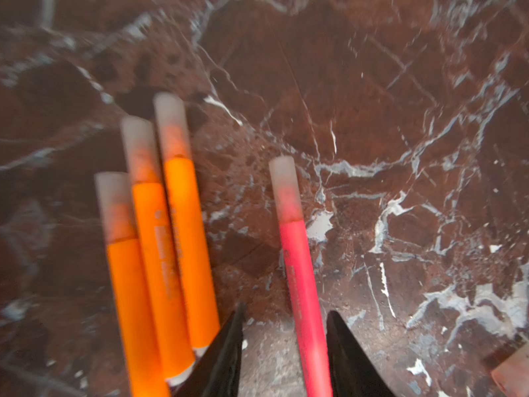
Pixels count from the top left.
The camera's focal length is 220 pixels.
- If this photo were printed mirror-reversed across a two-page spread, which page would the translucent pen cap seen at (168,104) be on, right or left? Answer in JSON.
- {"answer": "right"}
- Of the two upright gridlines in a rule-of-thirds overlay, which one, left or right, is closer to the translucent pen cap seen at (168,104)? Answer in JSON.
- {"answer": "left"}
